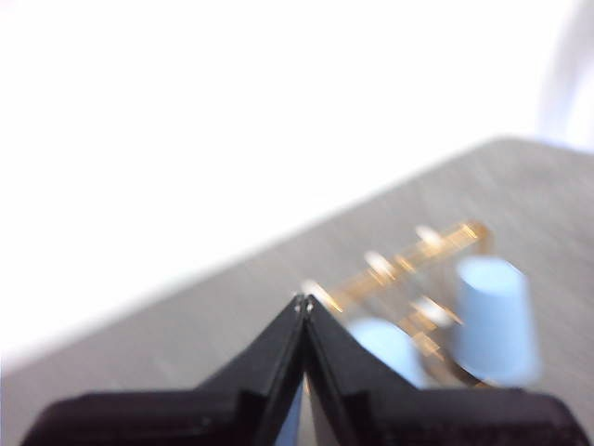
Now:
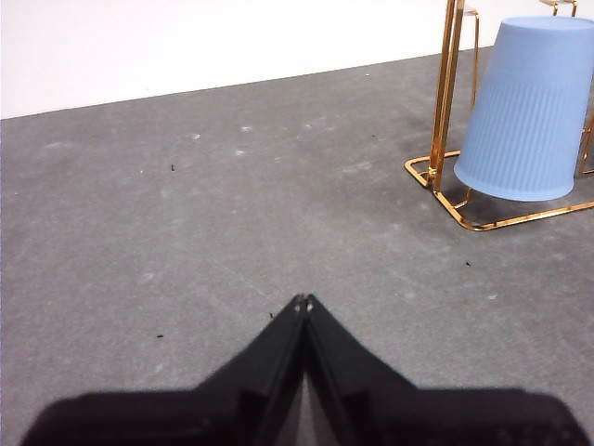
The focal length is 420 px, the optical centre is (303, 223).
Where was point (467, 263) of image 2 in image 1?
out of view
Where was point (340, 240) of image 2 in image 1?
out of view
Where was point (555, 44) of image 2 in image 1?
hidden
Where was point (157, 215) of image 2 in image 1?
out of view
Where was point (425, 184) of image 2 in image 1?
hidden
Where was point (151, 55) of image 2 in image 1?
[54, 302]
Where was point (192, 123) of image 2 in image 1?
[110, 369]
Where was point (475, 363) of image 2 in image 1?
out of view
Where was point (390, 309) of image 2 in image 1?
out of view
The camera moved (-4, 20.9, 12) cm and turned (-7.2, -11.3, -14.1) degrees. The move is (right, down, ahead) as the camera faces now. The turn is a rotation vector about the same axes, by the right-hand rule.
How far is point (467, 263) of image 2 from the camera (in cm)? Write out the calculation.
Match in image 1: out of view, so can't triangulate
Depth ≈ 30.9 cm
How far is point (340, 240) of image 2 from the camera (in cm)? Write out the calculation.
Match in image 1: out of view, so can't triangulate
Depth ≈ 34.2 cm
